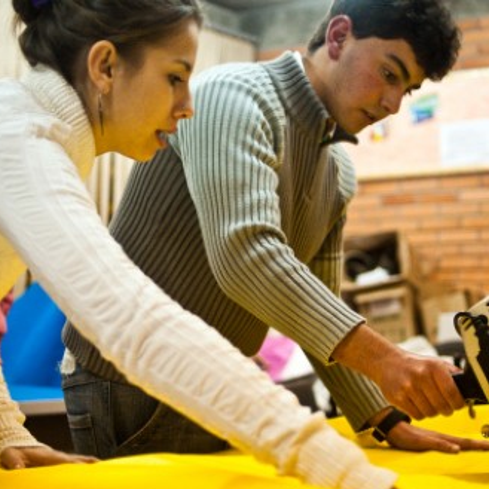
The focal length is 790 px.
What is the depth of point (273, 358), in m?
3.73
